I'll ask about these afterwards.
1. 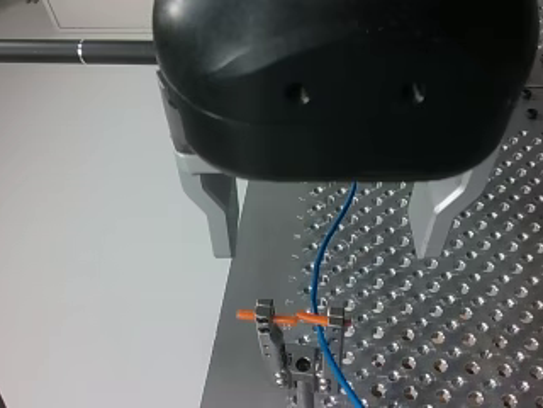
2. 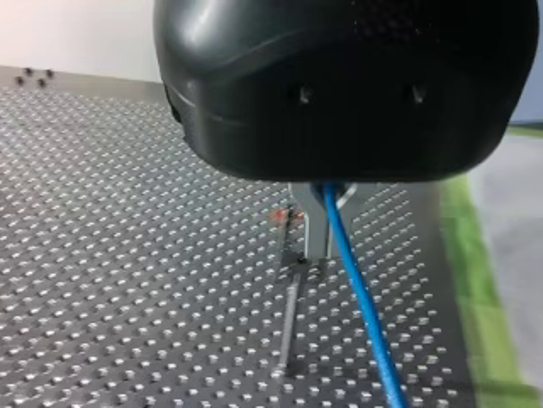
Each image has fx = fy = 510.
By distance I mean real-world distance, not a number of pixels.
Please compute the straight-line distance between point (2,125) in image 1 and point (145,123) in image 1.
roughly 1.5 feet
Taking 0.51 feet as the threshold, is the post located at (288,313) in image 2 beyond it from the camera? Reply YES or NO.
YES
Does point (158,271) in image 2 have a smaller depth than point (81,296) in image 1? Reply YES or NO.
YES
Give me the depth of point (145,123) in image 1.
roughly 5.4 feet
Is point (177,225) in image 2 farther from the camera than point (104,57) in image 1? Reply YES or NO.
NO
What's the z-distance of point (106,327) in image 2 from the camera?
roughly 1.4 feet
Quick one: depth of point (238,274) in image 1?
roughly 1.3 feet
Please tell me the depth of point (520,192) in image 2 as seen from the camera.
roughly 2.1 feet
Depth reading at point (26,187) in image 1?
roughly 4.9 feet
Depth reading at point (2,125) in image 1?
roughly 5.5 feet
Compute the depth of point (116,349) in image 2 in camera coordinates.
roughly 1.3 feet
